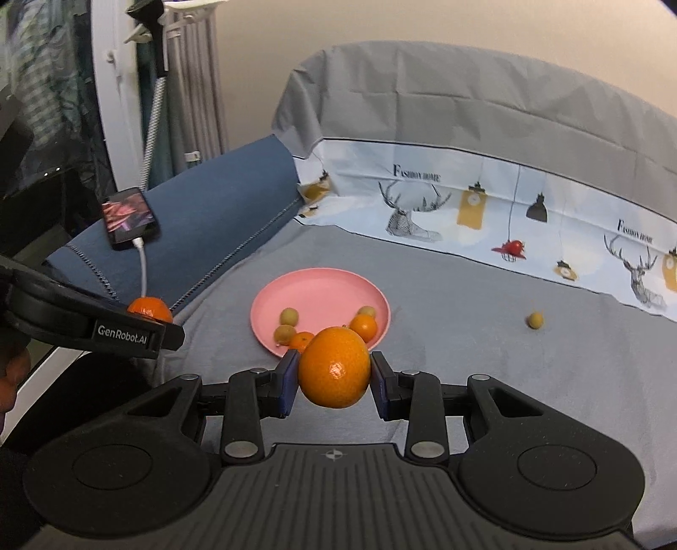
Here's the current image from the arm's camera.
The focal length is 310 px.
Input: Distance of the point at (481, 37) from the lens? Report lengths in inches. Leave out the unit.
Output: 22.9
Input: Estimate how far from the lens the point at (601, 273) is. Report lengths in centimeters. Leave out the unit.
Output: 53.8
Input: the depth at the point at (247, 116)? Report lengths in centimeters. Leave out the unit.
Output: 103.1
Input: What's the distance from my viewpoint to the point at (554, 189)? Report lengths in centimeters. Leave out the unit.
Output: 60.5
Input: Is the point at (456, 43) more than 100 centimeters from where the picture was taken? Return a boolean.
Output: false
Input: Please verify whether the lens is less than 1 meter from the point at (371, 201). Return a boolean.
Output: true
